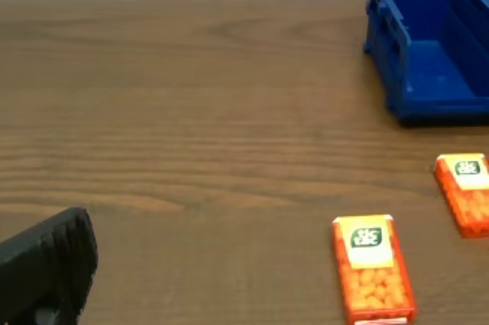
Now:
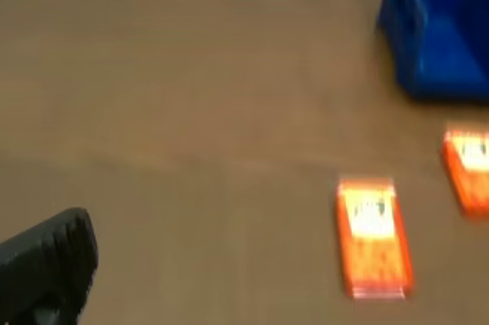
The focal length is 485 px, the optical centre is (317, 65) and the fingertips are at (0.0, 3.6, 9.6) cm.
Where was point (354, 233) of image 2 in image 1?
[351, 261]
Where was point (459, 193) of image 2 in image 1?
[456, 212]
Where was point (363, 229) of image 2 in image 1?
[361, 256]
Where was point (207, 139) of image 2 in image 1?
[201, 179]
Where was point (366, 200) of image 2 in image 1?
[361, 226]
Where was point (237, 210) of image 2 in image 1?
[234, 248]
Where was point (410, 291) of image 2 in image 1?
[412, 316]
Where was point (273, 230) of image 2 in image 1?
[271, 265]
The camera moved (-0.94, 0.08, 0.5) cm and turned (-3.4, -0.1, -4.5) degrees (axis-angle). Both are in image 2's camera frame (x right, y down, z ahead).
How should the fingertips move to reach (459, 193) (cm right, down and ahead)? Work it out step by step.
Match in image 1: (456, 212)
Lens distortion: small, but the shift is too small to rely on once the turn is undone
Depth by eye ≈ 32.1 cm
Right of the camera = (x - centre x) * depth / focal length = (459 - 317) * 32.1 / 485 = 9.4 cm
Down from the camera = (y - centre y) * depth / focal length = (193 - 65) * 32.1 / 485 = 8.5 cm
Offset = (right, down, depth) - fingertips = (9.4, 8.5, 32.1) - (0.0, 3.6, 9.6) = (9.4, 4.9, 22.5) cm
Is that point where the fingertips would close? no
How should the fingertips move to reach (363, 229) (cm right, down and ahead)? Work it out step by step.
Match in image 1: (361, 256)
Lens distortion: small
Without the rotation = (361, 256) rotated by (3.4, 0.1, 4.5) degrees = (347, 226)
Disparity in x = 347 - 363 = -16 px
Pixels from centre = 347 - 317 = 30 px
Depth = (focal length * move right - pixels from centre * move ahead) / disparity = (485 * (-0.94) - 30 * 0.5) / (-16) = (-455.9 - 15) / (-16) = -470.9 / (-16) = 29.4 cm
Right of the camera = (x - centre x) * depth / focal length = (363 - 317) * 29.4 / 485 = 2.8 cm
Down from the camera = (y - centre y) * depth / focal length = (229 - 65) * 29.4 / 485 = 9.9 cm
Offset = (right, down, depth) - fingertips = (2.8, 9.9, 29.4) - (0.0, 3.6, 9.6) = (2.8, 6.3, 19.8) cm
Is that point where the fingertips would close? no
